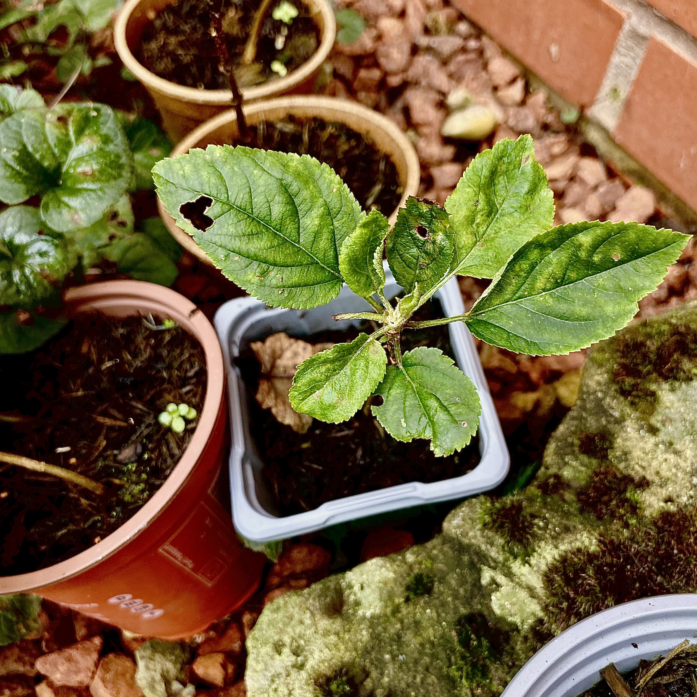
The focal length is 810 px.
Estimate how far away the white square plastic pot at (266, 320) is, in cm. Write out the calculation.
Edge pixels: (230, 416), (498, 418)
Real span ≈ 9.4 cm
Apparent span = √((498 - 230)² + (418 - 416)²) = 268 px
Depth = focal length × real span / apparent span = 810 × 9.4 / 268 = 28.4 cm
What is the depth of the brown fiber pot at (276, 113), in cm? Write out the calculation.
Edge pixels: (158, 205), (413, 147)
Real span ≈ 10.7 cm
Apparent span = √((413 - 158)² + (205 - 147)²) = 262 px
Depth = focal length × real span / apparent span = 810 × 10.7 / 262 = 33.1 cm
